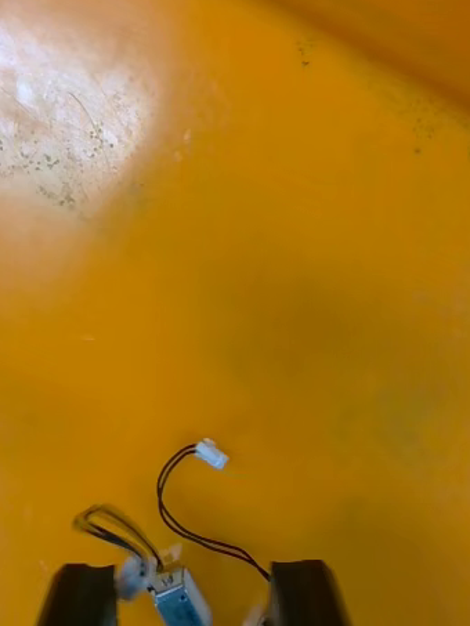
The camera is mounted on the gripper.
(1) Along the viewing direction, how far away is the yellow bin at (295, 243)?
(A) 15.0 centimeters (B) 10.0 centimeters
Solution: A
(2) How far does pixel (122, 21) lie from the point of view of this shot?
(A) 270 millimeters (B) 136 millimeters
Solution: B
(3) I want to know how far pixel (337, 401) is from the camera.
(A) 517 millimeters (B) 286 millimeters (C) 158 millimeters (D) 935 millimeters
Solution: C
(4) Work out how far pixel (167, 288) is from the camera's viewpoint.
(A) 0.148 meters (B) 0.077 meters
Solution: A
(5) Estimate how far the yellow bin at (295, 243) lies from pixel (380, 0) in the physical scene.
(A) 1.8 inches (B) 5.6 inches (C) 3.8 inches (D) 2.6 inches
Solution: D
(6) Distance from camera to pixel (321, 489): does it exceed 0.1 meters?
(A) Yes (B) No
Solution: A
